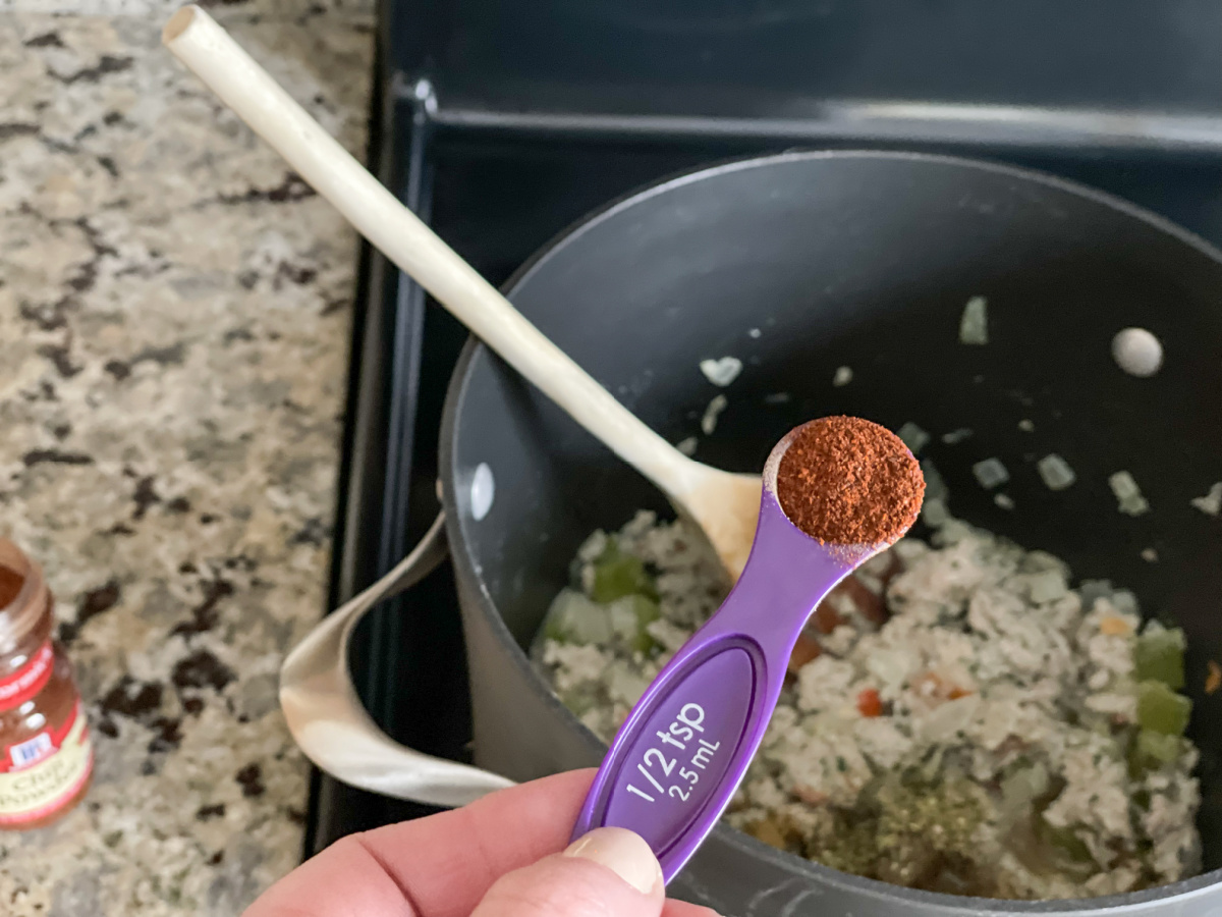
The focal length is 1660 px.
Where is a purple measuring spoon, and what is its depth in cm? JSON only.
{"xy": [720, 689], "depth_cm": 23.9}
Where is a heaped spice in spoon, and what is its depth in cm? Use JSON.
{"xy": [849, 482], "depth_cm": 24.5}
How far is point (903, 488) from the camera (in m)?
0.24
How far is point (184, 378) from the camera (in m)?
0.32
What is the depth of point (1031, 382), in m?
0.33
